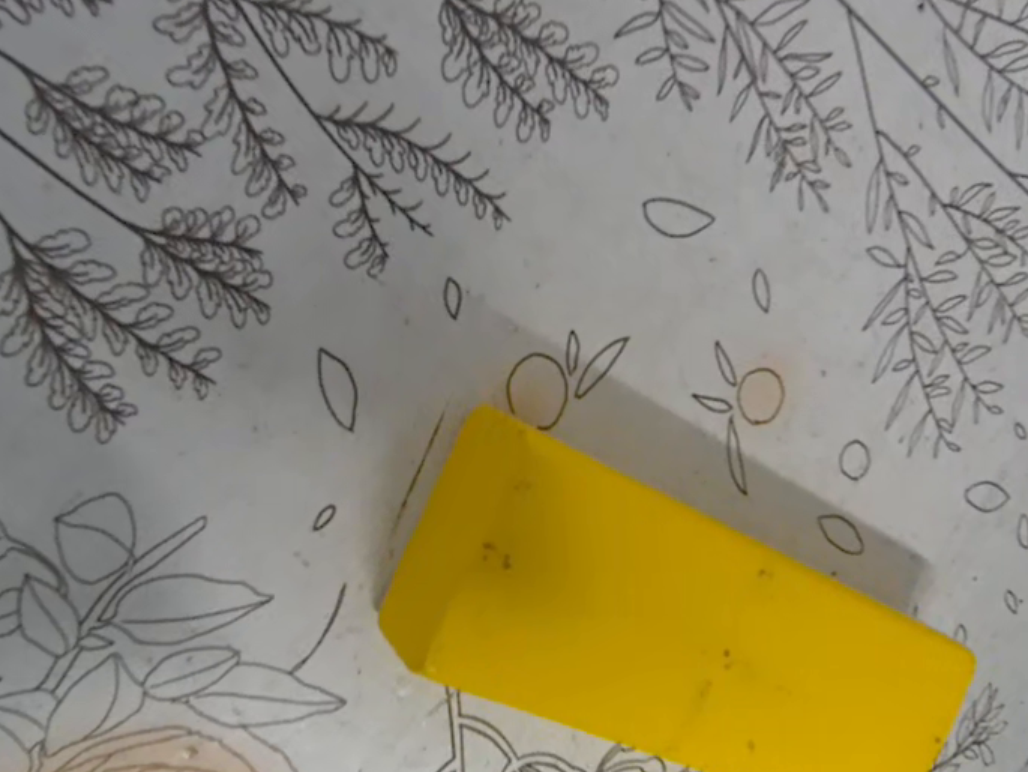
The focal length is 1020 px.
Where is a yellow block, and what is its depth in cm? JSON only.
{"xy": [578, 603], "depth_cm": 12.2}
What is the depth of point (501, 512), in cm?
11.5
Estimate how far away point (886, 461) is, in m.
0.159
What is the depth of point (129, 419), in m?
0.111
